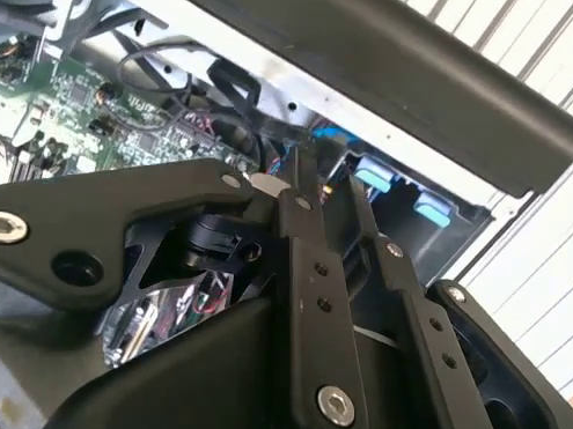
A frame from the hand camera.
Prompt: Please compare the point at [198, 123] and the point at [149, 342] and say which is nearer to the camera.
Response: The point at [198, 123]

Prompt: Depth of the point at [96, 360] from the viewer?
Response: Approximately 0.073 metres

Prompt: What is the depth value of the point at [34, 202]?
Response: Approximately 0.080 metres

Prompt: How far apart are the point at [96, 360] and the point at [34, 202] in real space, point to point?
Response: Approximately 0.029 metres

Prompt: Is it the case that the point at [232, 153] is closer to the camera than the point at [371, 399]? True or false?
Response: False

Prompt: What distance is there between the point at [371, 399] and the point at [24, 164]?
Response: Approximately 0.372 metres

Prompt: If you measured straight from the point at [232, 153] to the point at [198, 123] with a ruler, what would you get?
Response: Approximately 0.033 metres

